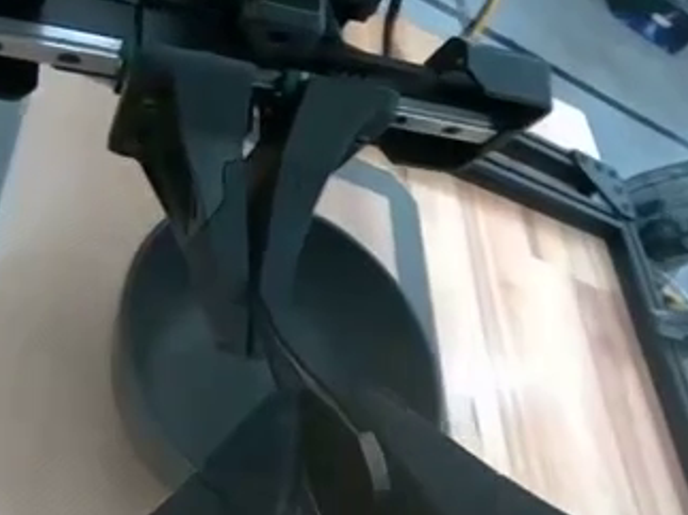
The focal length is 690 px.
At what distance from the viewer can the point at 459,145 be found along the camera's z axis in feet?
0.831

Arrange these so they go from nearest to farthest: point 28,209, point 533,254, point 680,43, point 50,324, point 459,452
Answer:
point 459,452
point 50,324
point 28,209
point 533,254
point 680,43

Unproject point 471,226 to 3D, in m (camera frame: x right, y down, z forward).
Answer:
(0.094, -0.022, 0.538)

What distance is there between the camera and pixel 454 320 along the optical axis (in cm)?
46.8

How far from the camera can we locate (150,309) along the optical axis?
0.930 feet

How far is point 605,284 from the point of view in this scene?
0.607 metres

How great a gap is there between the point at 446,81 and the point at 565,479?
1.050ft

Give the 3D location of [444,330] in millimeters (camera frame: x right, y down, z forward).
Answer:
(63, 48, 454)

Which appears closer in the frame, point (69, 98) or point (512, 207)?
point (69, 98)

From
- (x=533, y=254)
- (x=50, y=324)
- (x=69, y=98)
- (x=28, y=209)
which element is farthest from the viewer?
(x=533, y=254)

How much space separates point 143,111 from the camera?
0.186 m

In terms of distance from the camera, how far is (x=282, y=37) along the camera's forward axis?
7.59 inches

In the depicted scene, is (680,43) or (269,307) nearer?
(269,307)

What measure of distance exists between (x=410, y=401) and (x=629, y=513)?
0.783 feet

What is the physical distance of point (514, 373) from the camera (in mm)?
474

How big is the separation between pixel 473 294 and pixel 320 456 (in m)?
0.405

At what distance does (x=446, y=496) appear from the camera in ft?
0.232

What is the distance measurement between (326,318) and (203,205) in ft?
0.562

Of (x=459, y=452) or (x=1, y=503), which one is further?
(x=1, y=503)

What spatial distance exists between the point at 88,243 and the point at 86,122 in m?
0.080

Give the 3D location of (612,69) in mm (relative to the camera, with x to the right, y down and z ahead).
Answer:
(1249, -881, 3475)

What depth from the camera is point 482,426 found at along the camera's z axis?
430mm

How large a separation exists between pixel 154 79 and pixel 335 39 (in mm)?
57
